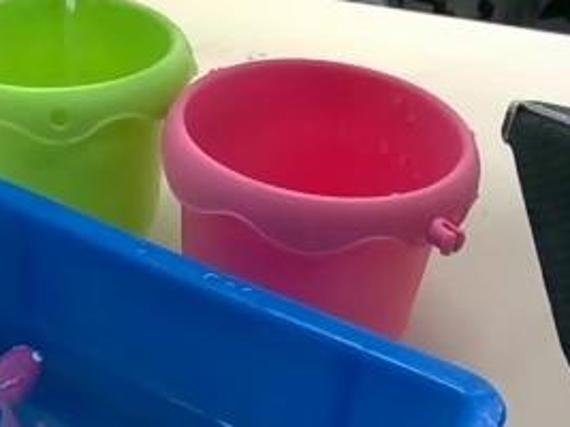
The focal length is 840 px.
The spot at pixel (80, 398) is how far from the camera? (in millimetres)
273
In terms of distance to the camera, which is greater: the spot at pixel (440, 220) or the spot at pixel (372, 37)?
spot at pixel (372, 37)
Less than 100 millimetres from the camera: is that where the spot at pixel (218, 364) is? Reply YES or NO.
NO
